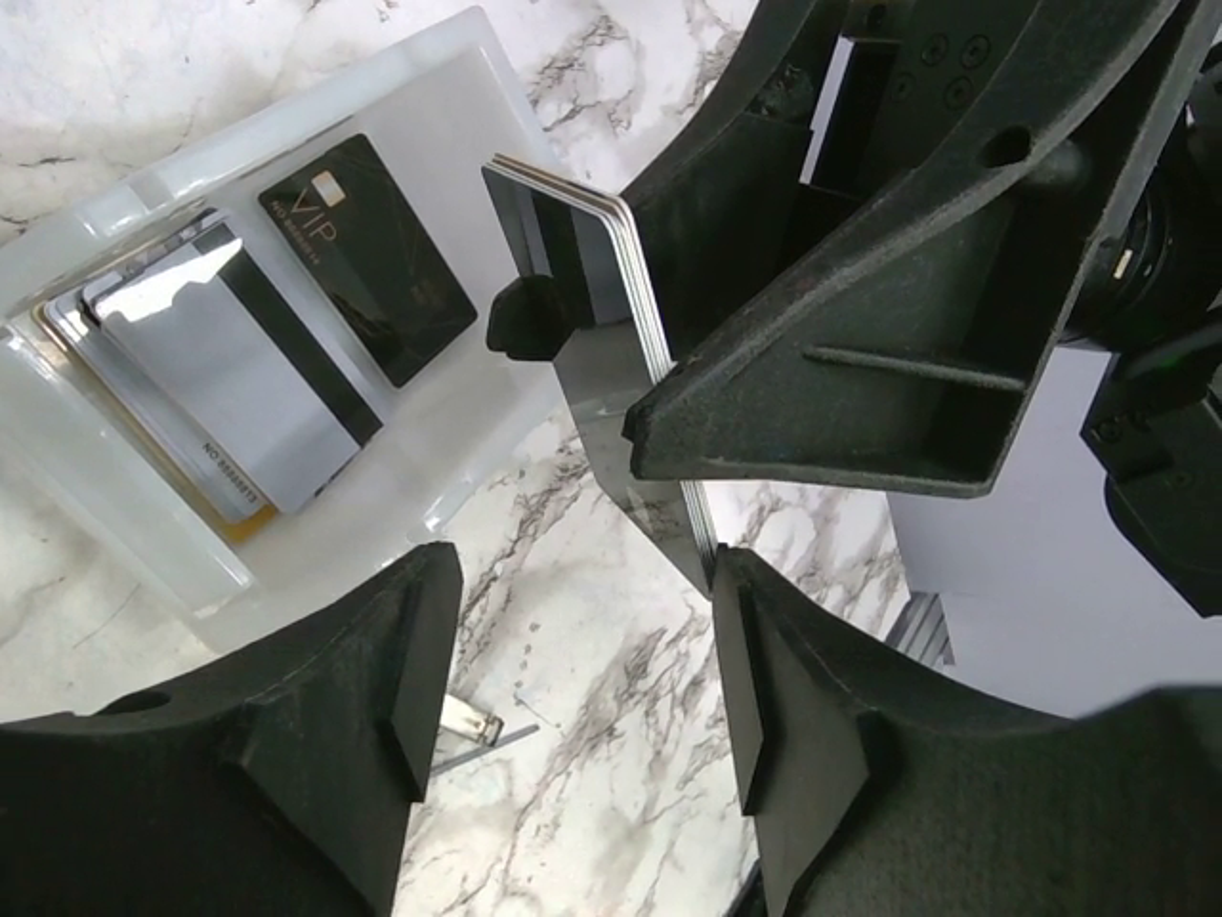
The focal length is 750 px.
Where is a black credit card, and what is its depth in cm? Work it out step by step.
Position in the image: (340, 211)
Edge pixels: (310, 165), (436, 354)
Apparent span = √((436 − 310)² + (354 − 165)²) = 227 px
Physical span ≈ 8.3 cm
Distance from the camera = focal length × physical span ÷ apparent span = 750 × 8.3 ÷ 227 = 27.4 cm
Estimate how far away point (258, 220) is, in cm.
26.3
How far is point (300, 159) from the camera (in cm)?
27.5
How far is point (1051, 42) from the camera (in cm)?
12.4
